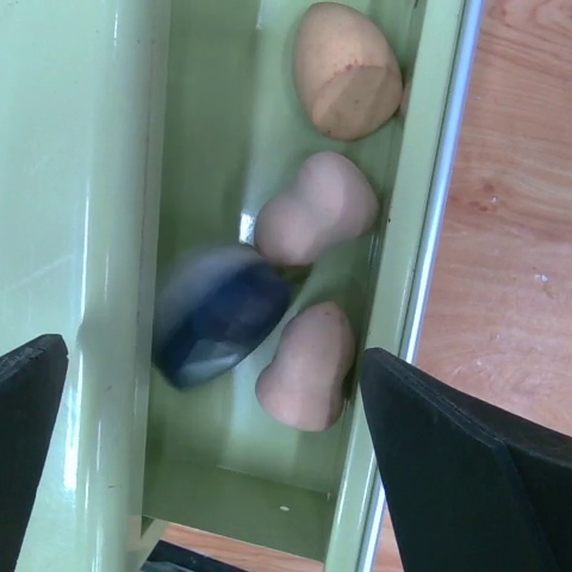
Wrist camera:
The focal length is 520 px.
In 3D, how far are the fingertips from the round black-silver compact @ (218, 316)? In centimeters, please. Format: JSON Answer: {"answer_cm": 4.9}
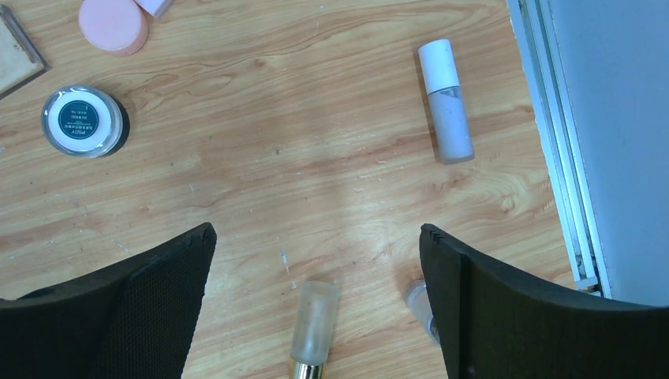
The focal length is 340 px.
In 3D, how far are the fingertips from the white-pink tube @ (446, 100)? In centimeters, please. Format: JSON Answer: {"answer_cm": 22.7}
